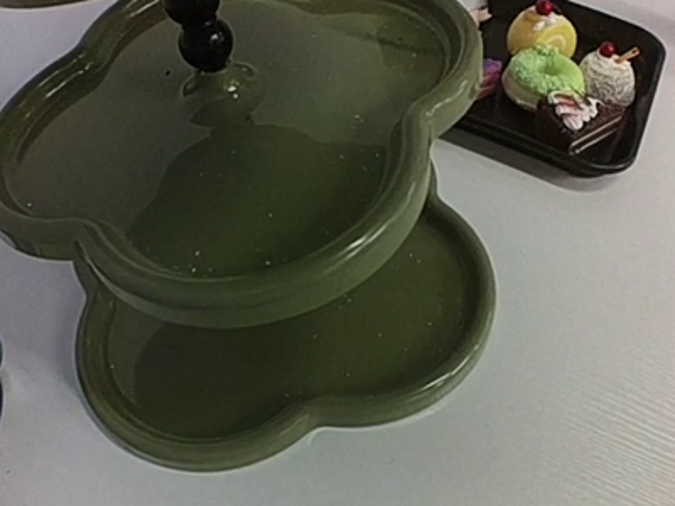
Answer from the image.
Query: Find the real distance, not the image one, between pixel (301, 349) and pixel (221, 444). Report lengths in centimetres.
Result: About 6.9cm.
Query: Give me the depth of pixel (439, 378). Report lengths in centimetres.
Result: The depth is 29.4cm.
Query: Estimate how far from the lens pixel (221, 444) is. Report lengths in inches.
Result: 11.0in or so.
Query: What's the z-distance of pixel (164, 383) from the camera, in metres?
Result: Close to 0.305m.
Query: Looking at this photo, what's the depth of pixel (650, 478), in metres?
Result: Pixel (650, 478) sits about 0.258m away.
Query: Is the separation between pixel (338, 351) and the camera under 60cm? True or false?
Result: true
